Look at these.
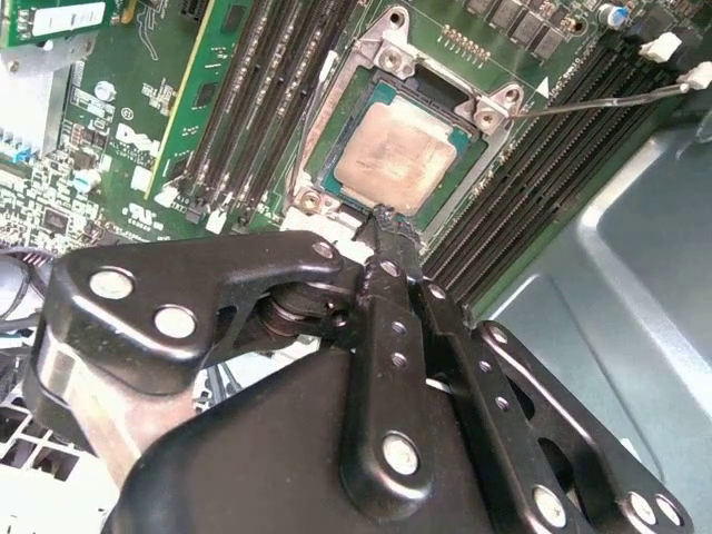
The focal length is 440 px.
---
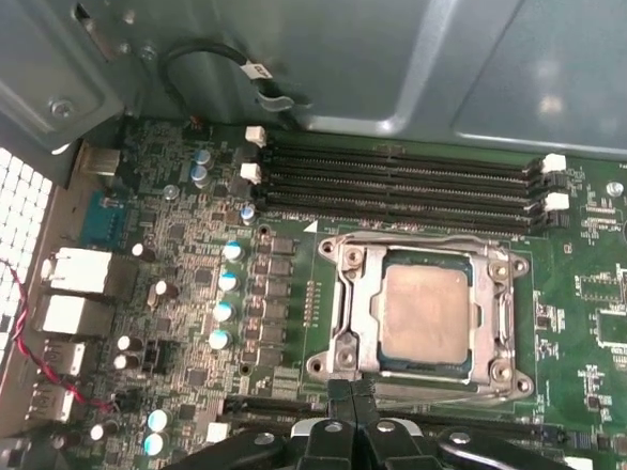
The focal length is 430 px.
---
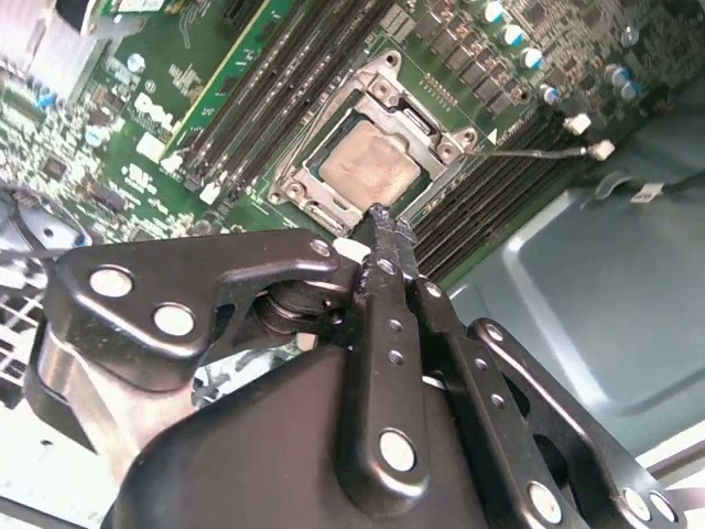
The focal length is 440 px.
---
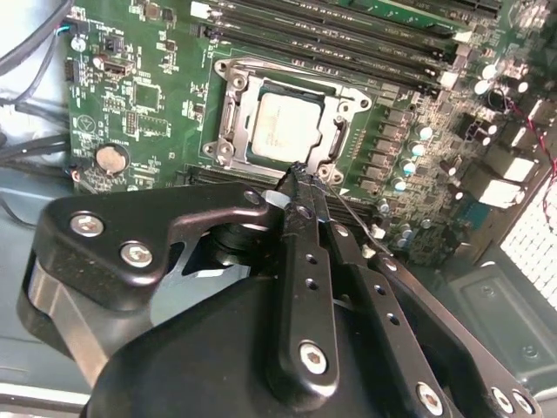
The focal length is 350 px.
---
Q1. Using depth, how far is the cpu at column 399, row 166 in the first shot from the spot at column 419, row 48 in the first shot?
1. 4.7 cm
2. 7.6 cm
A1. 1.

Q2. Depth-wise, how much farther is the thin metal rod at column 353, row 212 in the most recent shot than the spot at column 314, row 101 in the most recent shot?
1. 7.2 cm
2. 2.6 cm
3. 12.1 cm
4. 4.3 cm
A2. 4.

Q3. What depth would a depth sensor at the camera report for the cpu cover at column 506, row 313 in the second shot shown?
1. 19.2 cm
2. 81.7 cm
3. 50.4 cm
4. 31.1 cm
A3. 1.

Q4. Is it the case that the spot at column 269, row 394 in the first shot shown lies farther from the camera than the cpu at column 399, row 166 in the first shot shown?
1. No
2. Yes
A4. 1.

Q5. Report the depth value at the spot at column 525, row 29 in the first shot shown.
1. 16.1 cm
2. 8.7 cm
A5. 1.

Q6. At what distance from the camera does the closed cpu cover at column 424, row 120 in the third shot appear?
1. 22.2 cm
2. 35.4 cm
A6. 1.

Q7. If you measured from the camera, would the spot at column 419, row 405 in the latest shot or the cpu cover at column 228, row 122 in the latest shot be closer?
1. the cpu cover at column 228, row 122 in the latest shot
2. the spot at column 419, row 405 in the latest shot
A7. 2.

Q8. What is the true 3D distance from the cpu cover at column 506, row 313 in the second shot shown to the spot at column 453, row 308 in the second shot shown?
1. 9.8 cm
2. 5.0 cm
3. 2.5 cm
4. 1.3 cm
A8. 3.

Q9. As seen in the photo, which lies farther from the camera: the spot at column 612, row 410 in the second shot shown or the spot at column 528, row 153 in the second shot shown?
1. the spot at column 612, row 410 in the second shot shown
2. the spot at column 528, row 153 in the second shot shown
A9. 2.

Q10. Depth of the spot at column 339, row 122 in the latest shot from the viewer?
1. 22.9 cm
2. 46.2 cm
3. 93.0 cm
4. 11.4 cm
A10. 1.

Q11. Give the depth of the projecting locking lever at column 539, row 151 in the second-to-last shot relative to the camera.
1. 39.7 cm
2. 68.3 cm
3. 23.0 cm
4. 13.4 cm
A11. 3.

